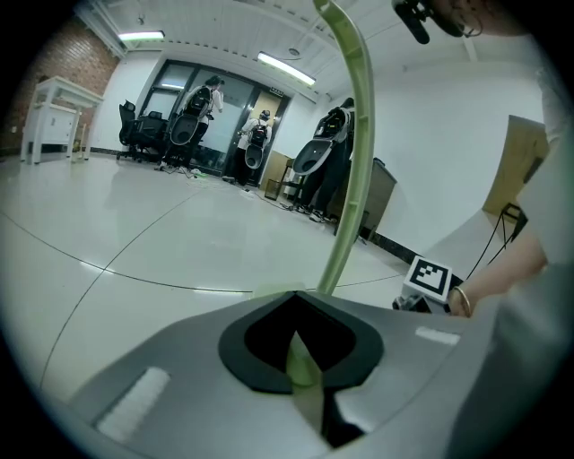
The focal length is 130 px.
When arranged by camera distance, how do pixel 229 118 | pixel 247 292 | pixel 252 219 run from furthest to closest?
pixel 229 118, pixel 252 219, pixel 247 292

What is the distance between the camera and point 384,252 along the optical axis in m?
1.089

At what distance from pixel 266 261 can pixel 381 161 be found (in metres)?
1.351

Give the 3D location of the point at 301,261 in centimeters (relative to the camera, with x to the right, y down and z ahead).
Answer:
(3.6, 11.2, 42.8)

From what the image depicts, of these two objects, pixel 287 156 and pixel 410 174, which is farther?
pixel 287 156

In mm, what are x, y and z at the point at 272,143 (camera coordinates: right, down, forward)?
(-453, -2052, 3011)

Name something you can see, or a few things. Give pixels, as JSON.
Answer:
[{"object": "pale green toilet brush", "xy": [358, 179]}]

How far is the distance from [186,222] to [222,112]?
366.8 centimetres

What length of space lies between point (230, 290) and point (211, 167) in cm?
353.4

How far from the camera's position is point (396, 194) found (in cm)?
121.2

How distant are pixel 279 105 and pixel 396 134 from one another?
3.008 m

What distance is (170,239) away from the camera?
0.273 m

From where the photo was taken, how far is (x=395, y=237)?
116.1cm

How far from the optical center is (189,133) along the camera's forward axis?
1273 mm

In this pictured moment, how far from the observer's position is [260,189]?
3.135 m

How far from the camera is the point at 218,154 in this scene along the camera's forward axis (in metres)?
2.789

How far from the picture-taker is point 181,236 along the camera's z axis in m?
0.306

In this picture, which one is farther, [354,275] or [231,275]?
[354,275]
